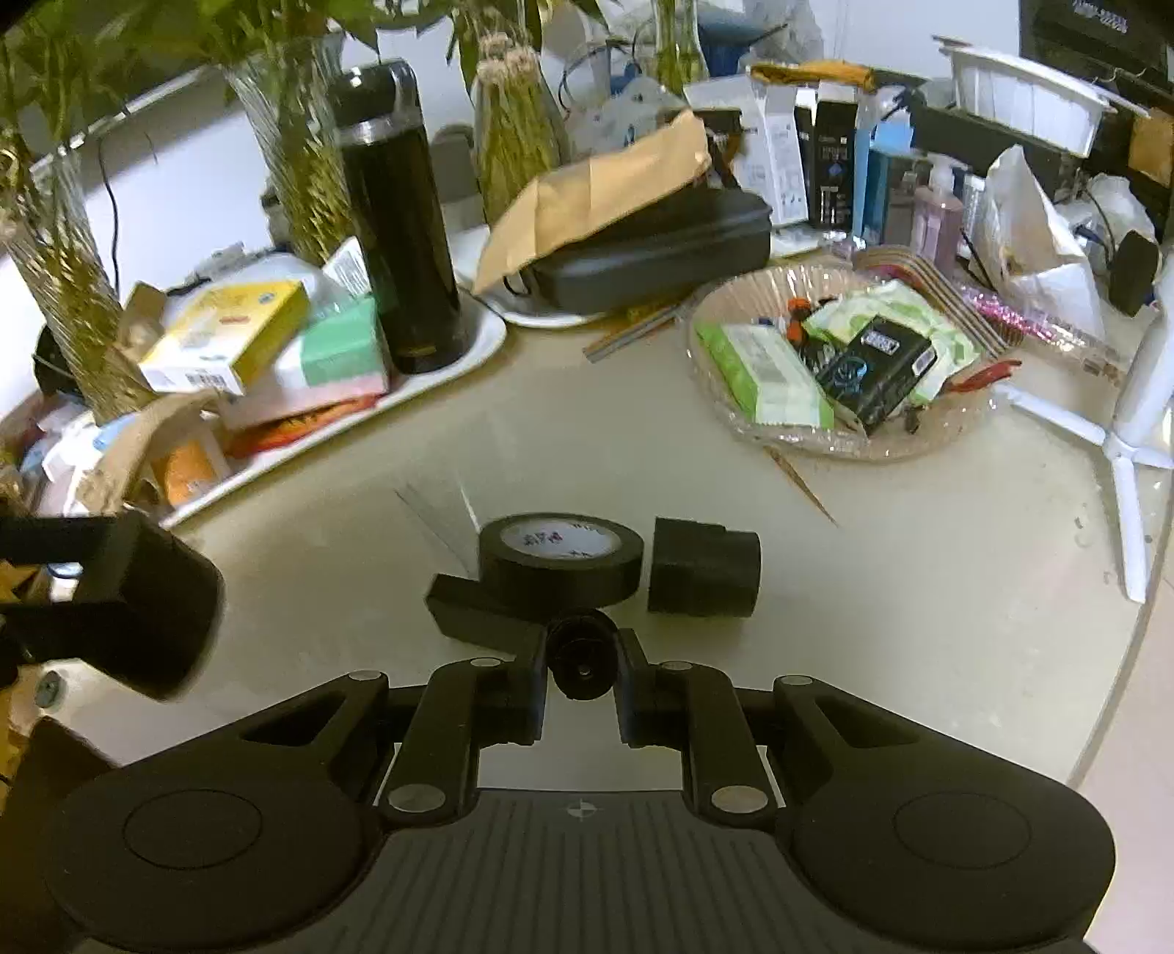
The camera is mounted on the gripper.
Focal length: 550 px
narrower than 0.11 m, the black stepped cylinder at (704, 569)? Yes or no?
yes
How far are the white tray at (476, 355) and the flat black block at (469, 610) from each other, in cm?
Around 23.5 cm, point to point.
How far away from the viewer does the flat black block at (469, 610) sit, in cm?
22.8 cm, roughly.
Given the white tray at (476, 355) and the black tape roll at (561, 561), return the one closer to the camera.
It's the black tape roll.
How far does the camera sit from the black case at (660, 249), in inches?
The depth is 14.7 in.
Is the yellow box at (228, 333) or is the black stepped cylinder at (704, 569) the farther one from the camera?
The yellow box is further.
